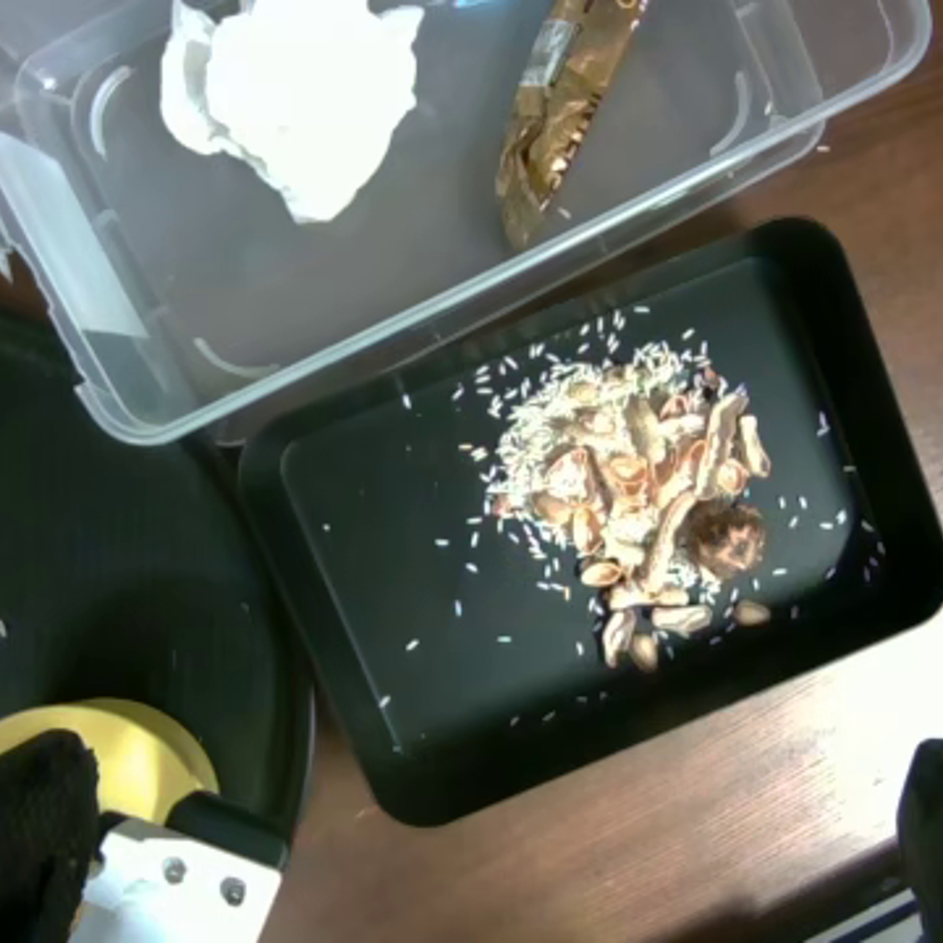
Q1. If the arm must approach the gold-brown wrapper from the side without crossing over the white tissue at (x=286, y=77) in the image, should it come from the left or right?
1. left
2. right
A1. 2.

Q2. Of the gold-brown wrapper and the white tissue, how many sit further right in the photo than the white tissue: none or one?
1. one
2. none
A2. 1.

